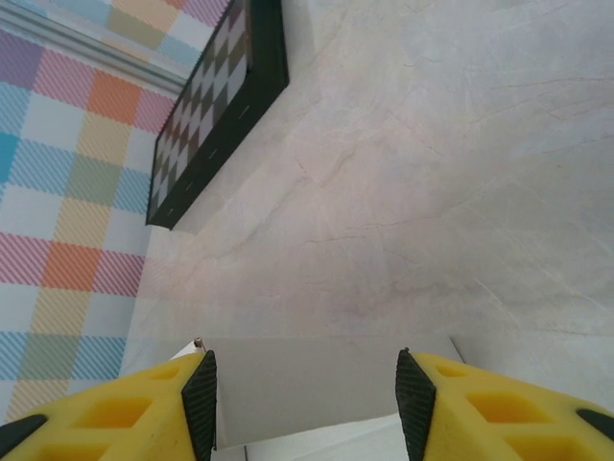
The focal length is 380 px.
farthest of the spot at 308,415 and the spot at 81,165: the spot at 81,165
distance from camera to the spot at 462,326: 17.8 cm
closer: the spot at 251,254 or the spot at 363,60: the spot at 363,60
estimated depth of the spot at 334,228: 27.4 cm
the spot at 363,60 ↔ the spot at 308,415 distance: 25.9 cm
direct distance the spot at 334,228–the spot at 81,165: 65.9 cm
